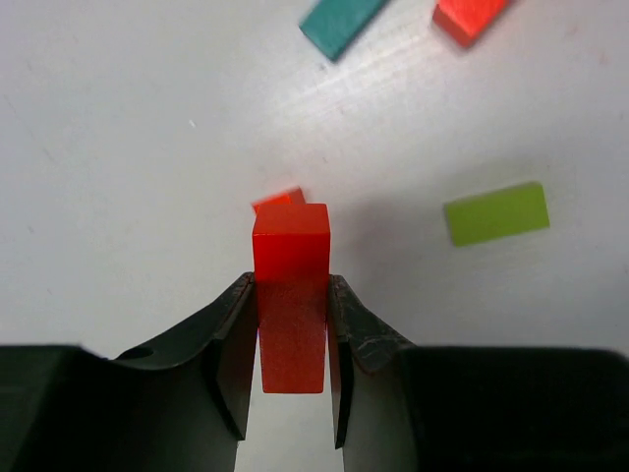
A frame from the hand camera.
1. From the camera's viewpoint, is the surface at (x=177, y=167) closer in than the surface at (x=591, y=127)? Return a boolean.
false
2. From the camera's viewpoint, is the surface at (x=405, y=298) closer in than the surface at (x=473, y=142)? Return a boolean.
false
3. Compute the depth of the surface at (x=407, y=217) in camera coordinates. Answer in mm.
236 millimetres
